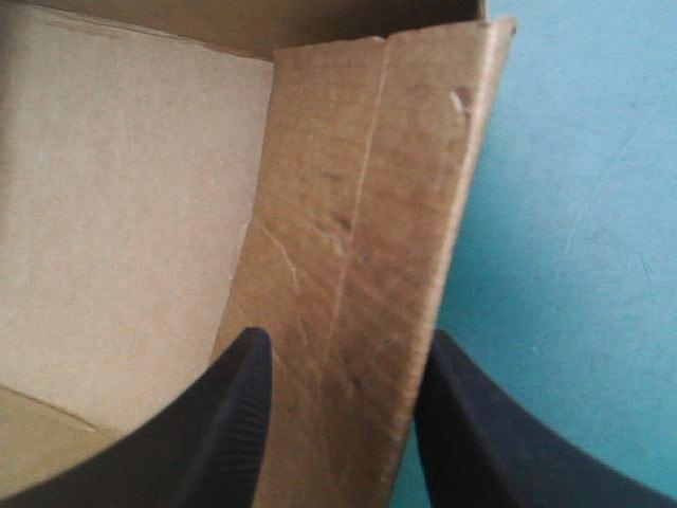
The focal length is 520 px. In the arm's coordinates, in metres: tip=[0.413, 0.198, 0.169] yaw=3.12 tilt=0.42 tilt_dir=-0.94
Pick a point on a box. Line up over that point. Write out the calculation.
Box: at (198, 168)
Spot straight below the gripper: (343, 366)
Offset right in the picture: about -0.084 m
Offset up in the picture: about 0.053 m
Picture right, in the arm's axes = (cos(yaw), sin(yaw)) = (cos(3.12), sin(3.12)) = (-1.000, 0.022)
Picture up, in the arm's axes = (-sin(yaw), cos(yaw)) = (-0.022, -1.000)
Move = offset right * picture right + offset up * picture up = -0.084 * (-1.000, 0.022) + 0.053 * (-0.022, -1.000) = (0.083, -0.055) m
Goal = tip + move = (0.413, 0.198) + (0.083, -0.055) = (0.496, 0.143) m
Length of the move = sqrt(0.083^2 + (-0.055)^2) = 0.100 m
Lined up before moving (within 0.02 m)? 0.100 >= 0.02, so no
